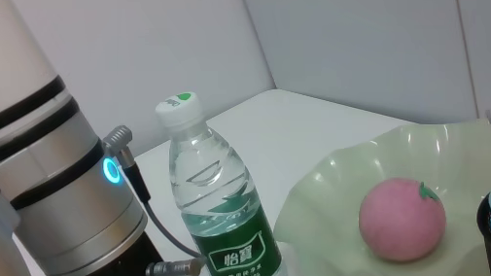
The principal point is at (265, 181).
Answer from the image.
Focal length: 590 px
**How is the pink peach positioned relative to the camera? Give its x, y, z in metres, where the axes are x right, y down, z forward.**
(0.099, 0.028, 0.428)

